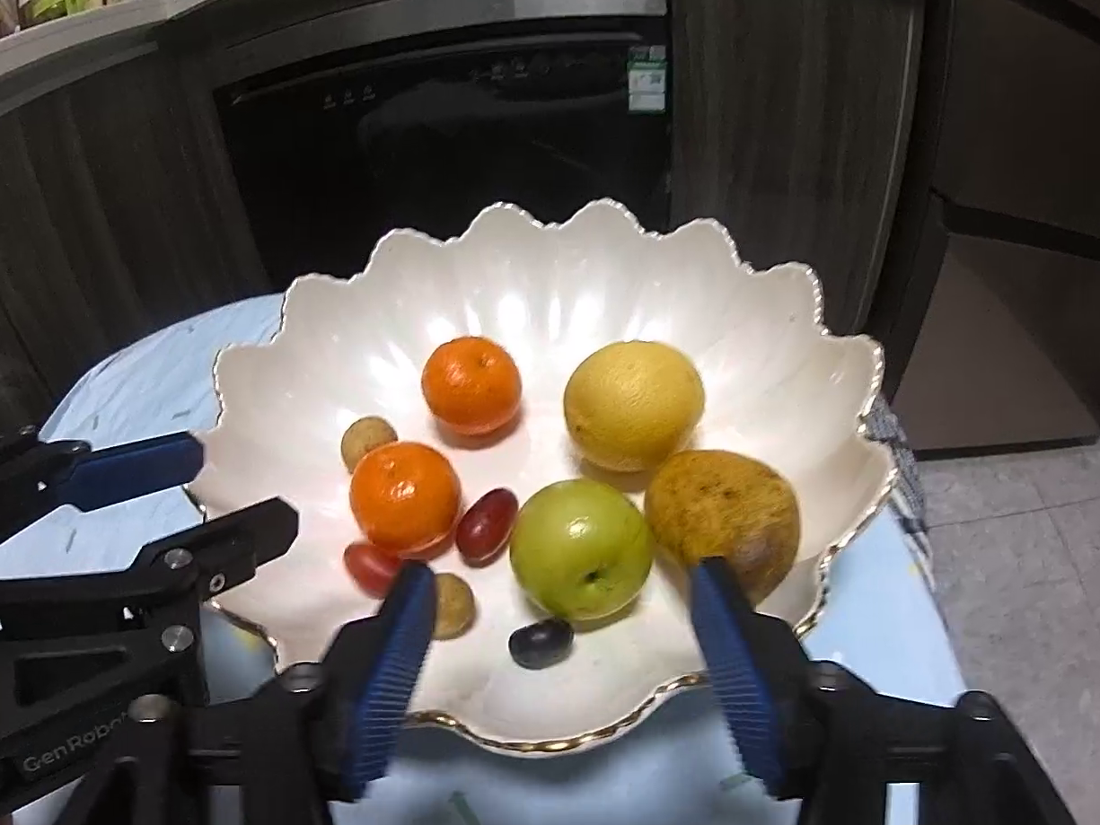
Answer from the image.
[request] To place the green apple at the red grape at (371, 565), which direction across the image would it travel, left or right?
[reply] Left
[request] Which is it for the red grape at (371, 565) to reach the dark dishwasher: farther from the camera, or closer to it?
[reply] Farther
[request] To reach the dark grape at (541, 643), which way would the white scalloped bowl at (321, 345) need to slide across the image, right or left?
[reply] Right
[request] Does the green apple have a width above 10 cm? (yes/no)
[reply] No
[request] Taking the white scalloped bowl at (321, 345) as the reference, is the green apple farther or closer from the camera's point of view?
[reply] Closer
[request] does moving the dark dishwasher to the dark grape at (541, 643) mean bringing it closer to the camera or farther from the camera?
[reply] Closer
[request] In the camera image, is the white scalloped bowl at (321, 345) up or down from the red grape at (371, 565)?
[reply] Up
